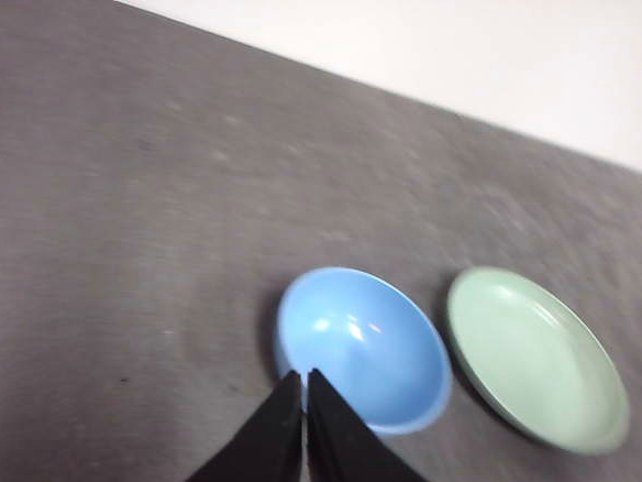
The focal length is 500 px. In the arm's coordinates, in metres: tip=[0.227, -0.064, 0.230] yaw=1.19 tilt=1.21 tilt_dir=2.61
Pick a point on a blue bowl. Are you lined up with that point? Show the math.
Blue bowl: pixel (368, 342)
Going straight down, the gripper lands: below the picture
Offset right in the picture ~ 0.129 m
Offset up in the picture ~ 0.189 m
Picture right, in the arm's axes = (cos(yaw), sin(yaw)) = (cos(1.19), sin(1.19)) = (0.372, 0.928)
Picture up, in the arm's axes = (-sin(yaw), cos(yaw)) = (-0.928, 0.372)
Move = offset right * picture right + offset up * picture up = 0.129 * (0.372, 0.928) + 0.189 * (-0.928, 0.372) = (-0.127, 0.190) m
Target = tip + move = (0.227, -0.064) + (-0.127, 0.190) = (0.100, 0.126) m
Distance to move = sqrt((-0.127)**2 + 0.190**2) = 0.229 m
Lined up (within 0.02 m)? 0.229 >= 0.02, so no
